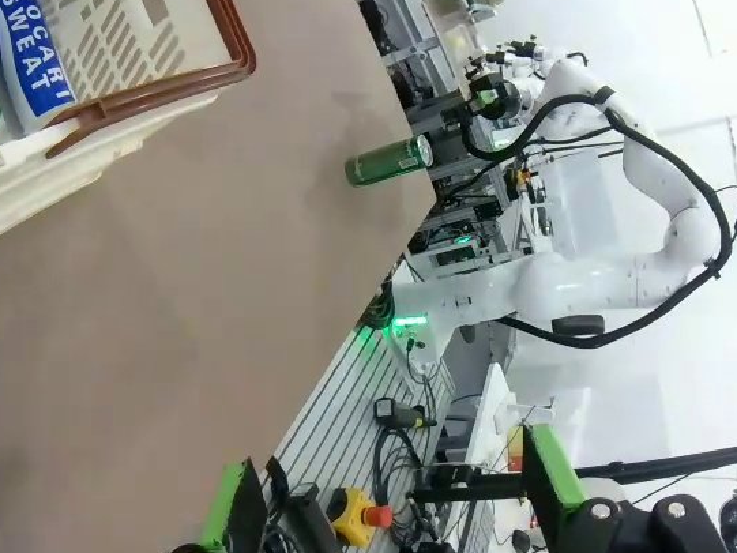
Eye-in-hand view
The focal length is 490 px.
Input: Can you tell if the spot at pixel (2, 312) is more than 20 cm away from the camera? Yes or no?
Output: yes
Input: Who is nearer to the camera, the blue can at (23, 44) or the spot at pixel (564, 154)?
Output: Closer: the blue can at (23, 44)
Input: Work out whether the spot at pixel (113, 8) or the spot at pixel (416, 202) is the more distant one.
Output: The spot at pixel (416, 202) is the farther one.
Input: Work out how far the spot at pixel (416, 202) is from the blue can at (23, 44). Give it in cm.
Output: Just about 82.4 cm.
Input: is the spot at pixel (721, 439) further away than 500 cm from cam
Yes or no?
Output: no
